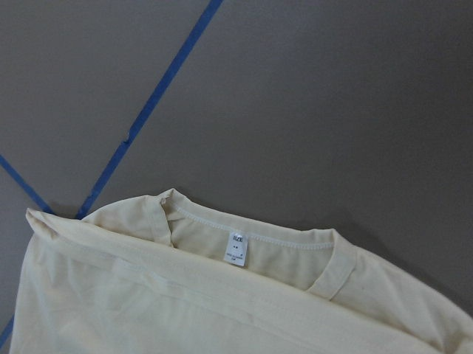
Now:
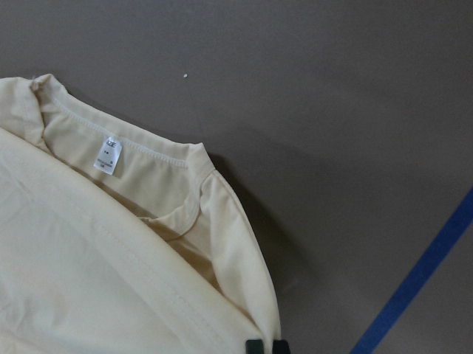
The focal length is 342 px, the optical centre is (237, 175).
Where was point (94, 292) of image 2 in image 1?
out of view
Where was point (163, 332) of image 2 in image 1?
out of view
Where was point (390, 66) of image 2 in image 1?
out of view
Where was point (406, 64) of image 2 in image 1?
out of view
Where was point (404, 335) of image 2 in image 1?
out of view
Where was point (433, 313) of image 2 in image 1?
out of view
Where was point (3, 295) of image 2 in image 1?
out of view
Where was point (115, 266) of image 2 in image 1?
out of view
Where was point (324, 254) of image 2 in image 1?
out of view
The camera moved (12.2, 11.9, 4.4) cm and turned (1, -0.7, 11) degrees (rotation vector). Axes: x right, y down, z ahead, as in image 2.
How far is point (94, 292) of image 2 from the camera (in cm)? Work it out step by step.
In image 1: out of view, so can't triangulate
Depth ≈ 23.9 cm
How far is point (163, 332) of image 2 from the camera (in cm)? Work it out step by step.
In image 1: out of view, so can't triangulate
Depth ≈ 21.2 cm
